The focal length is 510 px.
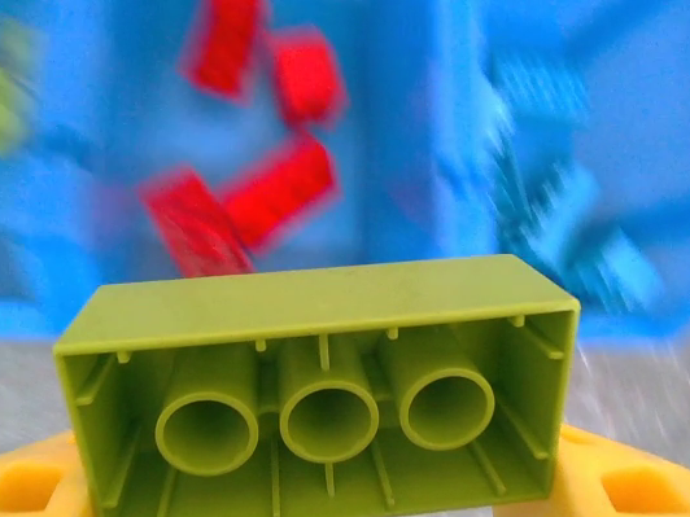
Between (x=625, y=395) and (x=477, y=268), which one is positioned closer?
(x=477, y=268)

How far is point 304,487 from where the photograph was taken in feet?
0.242

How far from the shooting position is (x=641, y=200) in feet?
0.981

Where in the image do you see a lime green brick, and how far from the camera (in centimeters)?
(318, 416), 7.5 centimeters

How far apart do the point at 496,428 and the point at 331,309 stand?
3.7 centimetres

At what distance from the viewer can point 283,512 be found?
71mm

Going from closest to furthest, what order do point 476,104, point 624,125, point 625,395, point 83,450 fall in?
1. point 83,450
2. point 476,104
3. point 624,125
4. point 625,395

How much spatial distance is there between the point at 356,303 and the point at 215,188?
0.788 feet

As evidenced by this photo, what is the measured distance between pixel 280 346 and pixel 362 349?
0.042 feet

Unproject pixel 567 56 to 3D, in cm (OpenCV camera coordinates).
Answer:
(15.6, -14.3, 36.4)

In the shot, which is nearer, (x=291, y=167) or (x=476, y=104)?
(x=476, y=104)

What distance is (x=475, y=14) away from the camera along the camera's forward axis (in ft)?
0.729

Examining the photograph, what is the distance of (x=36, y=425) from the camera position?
0.252 metres

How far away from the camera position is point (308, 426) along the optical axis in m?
0.072

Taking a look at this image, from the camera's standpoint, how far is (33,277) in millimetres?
181

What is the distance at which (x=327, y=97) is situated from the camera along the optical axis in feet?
0.930

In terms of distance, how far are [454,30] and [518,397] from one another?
184 mm

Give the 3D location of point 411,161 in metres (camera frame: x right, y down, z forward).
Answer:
(0.030, -0.044, 0.234)
